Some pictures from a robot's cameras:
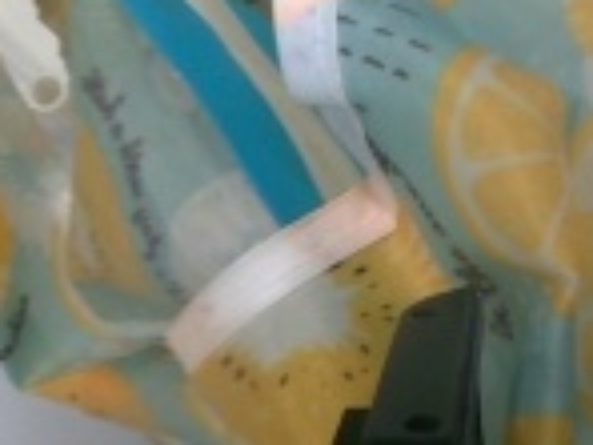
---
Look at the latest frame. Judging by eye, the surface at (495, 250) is 11.9 cm from the camera.
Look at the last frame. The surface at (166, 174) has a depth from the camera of 14.3 cm.
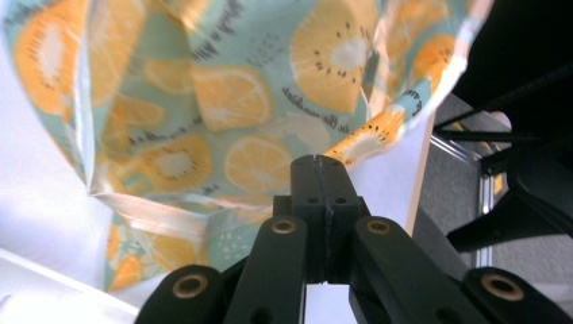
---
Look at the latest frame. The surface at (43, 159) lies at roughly 24.2 cm from the camera.
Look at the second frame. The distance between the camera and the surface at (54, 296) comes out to 21.0 cm.
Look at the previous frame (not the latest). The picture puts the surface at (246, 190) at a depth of 13.3 cm.
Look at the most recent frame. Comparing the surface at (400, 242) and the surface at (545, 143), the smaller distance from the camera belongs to the surface at (400, 242).
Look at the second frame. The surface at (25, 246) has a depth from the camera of 21.7 cm.
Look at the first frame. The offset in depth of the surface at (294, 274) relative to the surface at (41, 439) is -26.3 cm.
